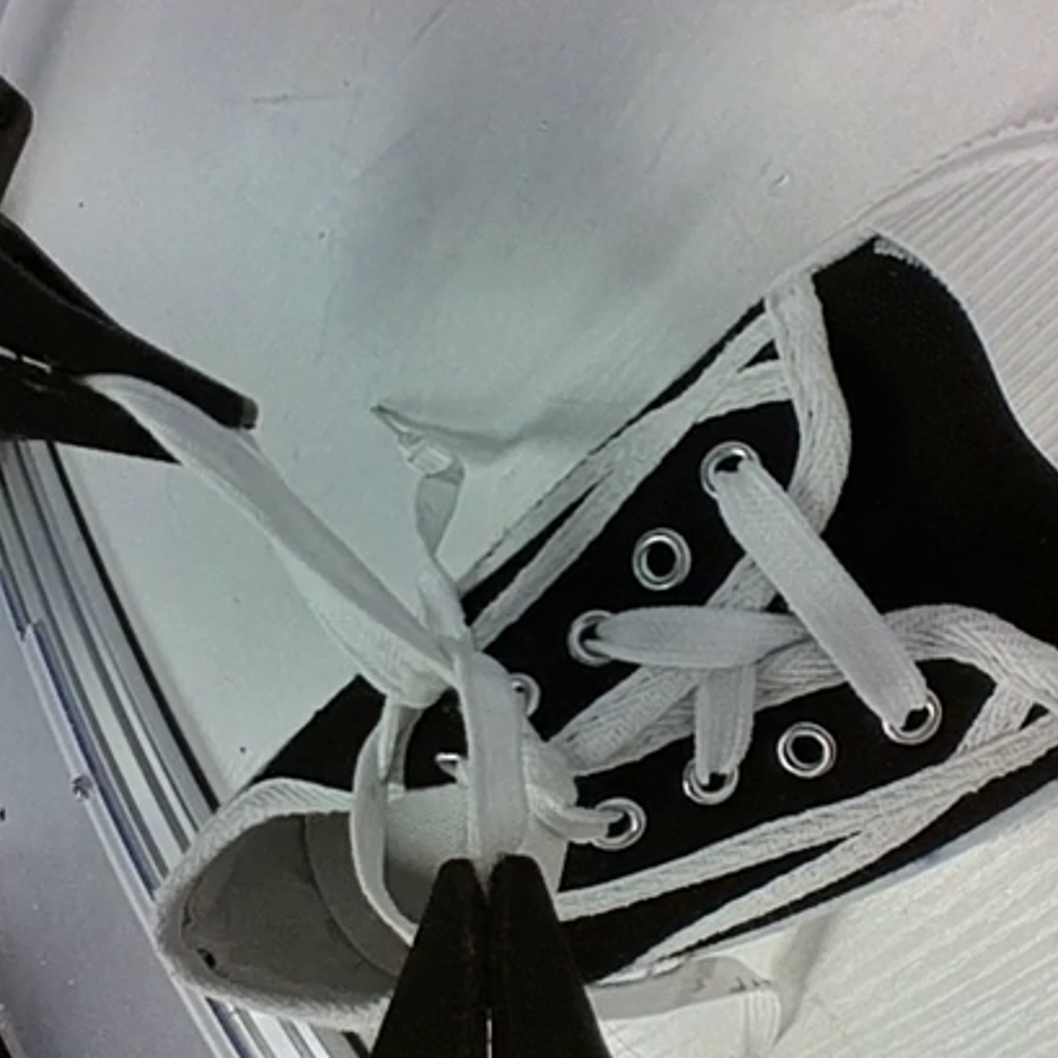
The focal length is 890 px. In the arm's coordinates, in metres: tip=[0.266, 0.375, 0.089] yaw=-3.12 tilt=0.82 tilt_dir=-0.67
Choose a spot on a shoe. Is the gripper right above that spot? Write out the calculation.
Shoe: pixel (911, 554)
Spot straight below the gripper: (667, 793)
Offset right in the image ~ 0.032 m
Offset up in the image ~ 0.035 m
Image right, in the arm's axes = (cos(yaw), sin(yaw)) = (cos(-3.12), sin(-3.12)) = (-1.000, -0.022)
Image up, in the arm's axes = (-sin(yaw), cos(yaw)) = (0.022, -1.000)
Move = offset right * image right + offset up * image up = 0.032 * (-1.000, -0.022) + 0.035 * (0.022, -1.000) = (-0.031, -0.036) m
Goal = tip + move = (0.266, 0.375) + (-0.031, -0.036) = (0.235, 0.339) m
Length of the move = sqrt((-0.031)**2 + (-0.036)**2) = 0.048 m
Lined up (within 0.02 m)? 0.048 >= 0.02, so no
